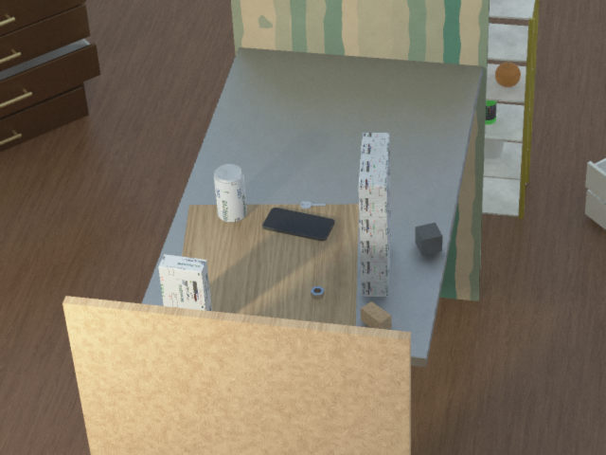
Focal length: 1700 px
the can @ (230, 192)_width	0.06m
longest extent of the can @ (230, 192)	0.13m
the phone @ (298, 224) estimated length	0.15m
